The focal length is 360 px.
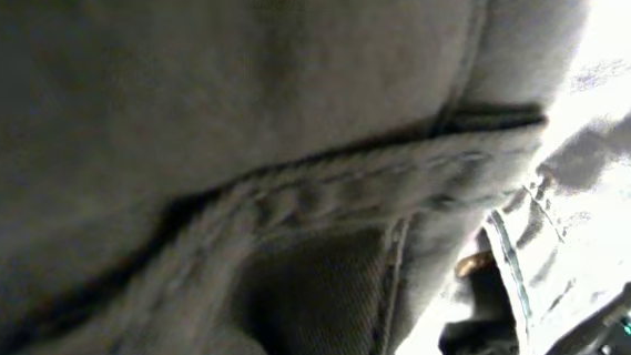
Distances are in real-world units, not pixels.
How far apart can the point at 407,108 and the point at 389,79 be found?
0.011 metres

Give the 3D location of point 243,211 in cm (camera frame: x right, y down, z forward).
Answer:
(-1.7, 0.8, 8.3)

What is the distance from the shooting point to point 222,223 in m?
0.080

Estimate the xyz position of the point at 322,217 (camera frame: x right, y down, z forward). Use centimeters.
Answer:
(0.2, 1.1, 9.6)

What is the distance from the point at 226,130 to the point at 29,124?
1.25 inches

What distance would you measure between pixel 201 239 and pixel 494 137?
88 mm

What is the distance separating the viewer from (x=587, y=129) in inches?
6.94

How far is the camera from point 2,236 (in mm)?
61

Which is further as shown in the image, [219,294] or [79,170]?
[219,294]

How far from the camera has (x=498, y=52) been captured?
99mm

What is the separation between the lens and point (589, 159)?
0.632 feet

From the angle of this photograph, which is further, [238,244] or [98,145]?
[238,244]

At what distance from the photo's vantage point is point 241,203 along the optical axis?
8.1 centimetres

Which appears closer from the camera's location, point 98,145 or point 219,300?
point 98,145

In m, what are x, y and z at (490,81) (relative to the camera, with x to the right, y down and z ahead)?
(0.051, -0.028, 0.104)

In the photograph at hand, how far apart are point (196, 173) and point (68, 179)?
0.073 feet

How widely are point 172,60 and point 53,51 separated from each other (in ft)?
0.055

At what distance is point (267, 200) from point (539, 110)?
9.6 centimetres

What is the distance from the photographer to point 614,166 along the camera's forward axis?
21.1 cm

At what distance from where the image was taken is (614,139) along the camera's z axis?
19.6 cm

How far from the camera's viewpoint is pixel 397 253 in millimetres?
111
